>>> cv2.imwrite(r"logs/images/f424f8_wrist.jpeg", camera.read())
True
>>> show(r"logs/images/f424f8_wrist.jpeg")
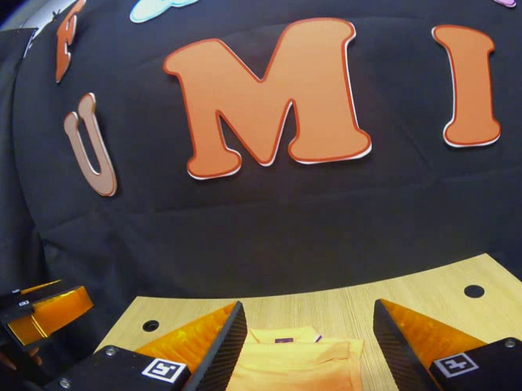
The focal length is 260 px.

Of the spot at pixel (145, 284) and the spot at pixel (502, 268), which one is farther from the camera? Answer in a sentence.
Of the spot at pixel (502, 268) and the spot at pixel (145, 284), the camera is farther from the spot at pixel (145, 284).
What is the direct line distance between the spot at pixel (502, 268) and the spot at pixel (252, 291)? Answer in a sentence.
The Euclidean distance from the spot at pixel (502, 268) to the spot at pixel (252, 291) measures 679 millimetres.
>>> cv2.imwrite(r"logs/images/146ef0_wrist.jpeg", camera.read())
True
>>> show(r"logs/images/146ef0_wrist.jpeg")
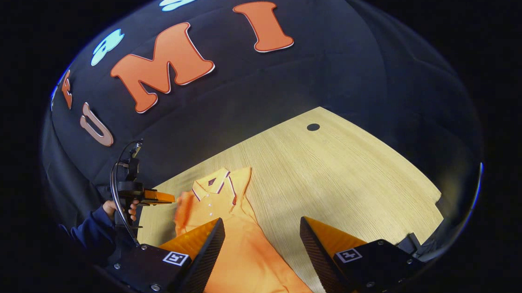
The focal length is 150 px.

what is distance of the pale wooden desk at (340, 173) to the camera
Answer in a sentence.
The pale wooden desk at (340, 173) has a depth from the camera of 361 millimetres.
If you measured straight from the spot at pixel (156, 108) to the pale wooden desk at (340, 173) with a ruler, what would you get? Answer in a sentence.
The vector from the spot at pixel (156, 108) to the pale wooden desk at (340, 173) has a length of 672 millimetres.
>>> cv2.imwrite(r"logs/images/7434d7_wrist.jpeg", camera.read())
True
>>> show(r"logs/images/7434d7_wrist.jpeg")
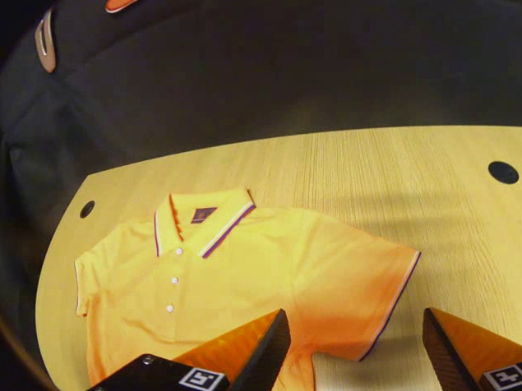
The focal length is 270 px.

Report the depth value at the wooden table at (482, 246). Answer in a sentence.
The camera is separated from the wooden table at (482, 246) by 213 millimetres.
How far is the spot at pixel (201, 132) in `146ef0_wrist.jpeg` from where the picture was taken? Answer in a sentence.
Measured from the camera, the spot at pixel (201, 132) in `146ef0_wrist.jpeg` is 592 millimetres away.
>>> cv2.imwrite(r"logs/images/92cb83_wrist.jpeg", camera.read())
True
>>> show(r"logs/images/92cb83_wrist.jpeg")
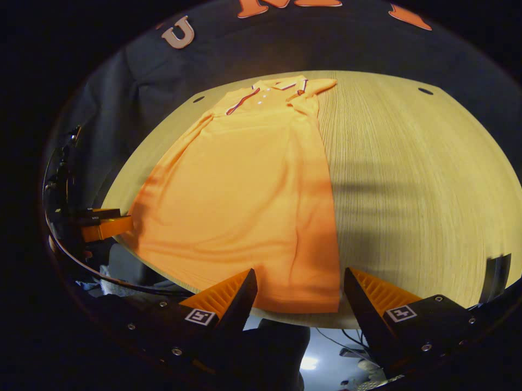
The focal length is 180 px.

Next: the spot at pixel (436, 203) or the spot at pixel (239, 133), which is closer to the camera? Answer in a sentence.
In the depth comparison of the spot at pixel (436, 203) and the spot at pixel (239, 133), the closer one is the spot at pixel (436, 203).
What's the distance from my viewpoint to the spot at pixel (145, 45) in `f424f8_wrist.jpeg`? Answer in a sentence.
From where the picture was taken, the spot at pixel (145, 45) in `f424f8_wrist.jpeg` is about 410 millimetres away.
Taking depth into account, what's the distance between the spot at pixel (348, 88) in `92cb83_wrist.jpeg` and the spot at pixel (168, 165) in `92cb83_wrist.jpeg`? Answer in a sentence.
Measured point to point, the spot at pixel (348, 88) in `92cb83_wrist.jpeg` and the spot at pixel (168, 165) in `92cb83_wrist.jpeg` are 457 millimetres apart.
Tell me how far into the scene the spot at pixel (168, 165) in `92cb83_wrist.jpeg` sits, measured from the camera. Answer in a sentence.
The depth of the spot at pixel (168, 165) in `92cb83_wrist.jpeg` is 310 millimetres.
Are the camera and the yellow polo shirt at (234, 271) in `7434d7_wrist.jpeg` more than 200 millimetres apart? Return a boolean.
True
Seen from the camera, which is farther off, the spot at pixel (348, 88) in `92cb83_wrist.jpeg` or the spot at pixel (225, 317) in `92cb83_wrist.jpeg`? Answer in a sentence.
Of the pair the spot at pixel (348, 88) in `92cb83_wrist.jpeg` and the spot at pixel (225, 317) in `92cb83_wrist.jpeg`, the one farther out is the spot at pixel (348, 88) in `92cb83_wrist.jpeg`.
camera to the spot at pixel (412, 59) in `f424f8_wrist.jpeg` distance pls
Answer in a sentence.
From where the picture was taken, the spot at pixel (412, 59) in `f424f8_wrist.jpeg` is about 346 millimetres away.
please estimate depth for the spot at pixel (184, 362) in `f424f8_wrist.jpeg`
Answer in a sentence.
The camera is separated from the spot at pixel (184, 362) in `f424f8_wrist.jpeg` by 82 millimetres.
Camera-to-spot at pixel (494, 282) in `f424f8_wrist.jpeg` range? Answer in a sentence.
The spot at pixel (494, 282) in `f424f8_wrist.jpeg` lies at roughly 370 millimetres from the camera.
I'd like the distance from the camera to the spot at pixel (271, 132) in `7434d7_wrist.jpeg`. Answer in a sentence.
From the look of it, the spot at pixel (271, 132) in `7434d7_wrist.jpeg` is 480 millimetres from the camera.
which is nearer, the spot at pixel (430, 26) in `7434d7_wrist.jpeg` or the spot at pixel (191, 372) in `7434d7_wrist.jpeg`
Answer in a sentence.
The spot at pixel (430, 26) in `7434d7_wrist.jpeg` and the spot at pixel (191, 372) in `7434d7_wrist.jpeg` differ in depth, and the closer of them is the spot at pixel (191, 372) in `7434d7_wrist.jpeg`.
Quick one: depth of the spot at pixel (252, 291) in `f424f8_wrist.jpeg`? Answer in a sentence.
The z-distance from the camera to the spot at pixel (252, 291) in `f424f8_wrist.jpeg` is 621 millimetres.
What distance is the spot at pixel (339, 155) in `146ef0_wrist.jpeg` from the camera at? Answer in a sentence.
From the lens, the spot at pixel (339, 155) in `146ef0_wrist.jpeg` is about 411 millimetres away.
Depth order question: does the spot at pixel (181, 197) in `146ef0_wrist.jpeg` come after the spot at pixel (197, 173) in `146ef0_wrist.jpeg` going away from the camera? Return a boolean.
False
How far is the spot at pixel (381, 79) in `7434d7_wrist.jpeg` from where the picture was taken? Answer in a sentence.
The spot at pixel (381, 79) in `7434d7_wrist.jpeg` is at a depth of 333 millimetres.
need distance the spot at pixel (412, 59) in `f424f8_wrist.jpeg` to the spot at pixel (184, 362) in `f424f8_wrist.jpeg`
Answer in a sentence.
distance from the spot at pixel (412, 59) in `f424f8_wrist.jpeg` to the spot at pixel (184, 362) in `f424f8_wrist.jpeg` is roughly 553 millimetres
